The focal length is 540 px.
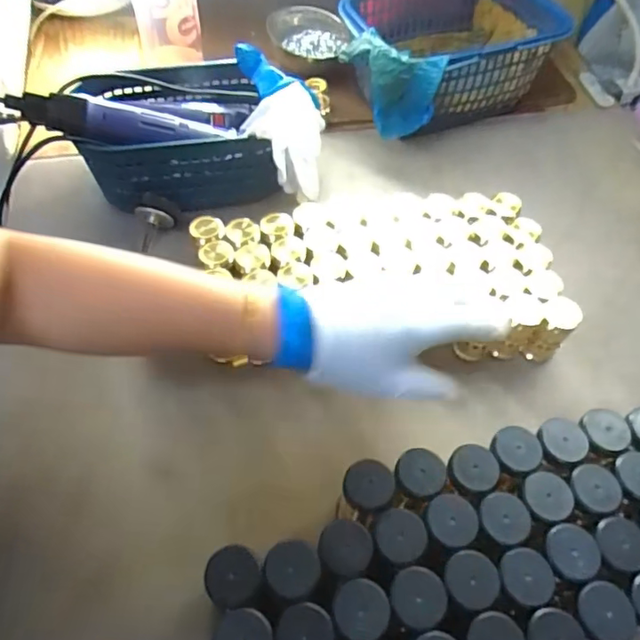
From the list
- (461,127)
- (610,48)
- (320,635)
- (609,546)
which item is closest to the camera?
(320,635)

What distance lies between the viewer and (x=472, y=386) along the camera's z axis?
0.48 meters

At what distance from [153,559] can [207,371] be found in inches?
6.14

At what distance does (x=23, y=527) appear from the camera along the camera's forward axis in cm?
40.2

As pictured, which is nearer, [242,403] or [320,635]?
[320,635]

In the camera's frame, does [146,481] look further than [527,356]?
No

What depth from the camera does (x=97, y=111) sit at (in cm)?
50.2

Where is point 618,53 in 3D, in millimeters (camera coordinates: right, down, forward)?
(523, -467, 954)

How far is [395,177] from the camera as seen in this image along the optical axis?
0.65 metres

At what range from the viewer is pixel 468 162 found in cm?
65.6

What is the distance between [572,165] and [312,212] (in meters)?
0.34

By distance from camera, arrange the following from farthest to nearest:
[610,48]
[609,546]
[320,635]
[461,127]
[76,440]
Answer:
[610,48] → [461,127] → [76,440] → [609,546] → [320,635]

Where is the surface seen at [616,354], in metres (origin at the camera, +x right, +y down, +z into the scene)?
(0.284, 0.033, 0.521)

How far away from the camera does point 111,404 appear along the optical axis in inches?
17.95

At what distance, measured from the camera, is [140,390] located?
1.530 feet

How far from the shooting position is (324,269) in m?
0.48

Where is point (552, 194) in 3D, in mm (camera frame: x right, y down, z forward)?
(265, -143, 620)

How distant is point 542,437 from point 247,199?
37.7cm

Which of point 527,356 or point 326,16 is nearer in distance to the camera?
point 527,356

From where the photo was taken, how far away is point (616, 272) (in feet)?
1.87

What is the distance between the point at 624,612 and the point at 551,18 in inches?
26.48

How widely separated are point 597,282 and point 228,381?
39.1cm

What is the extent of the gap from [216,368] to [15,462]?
170mm
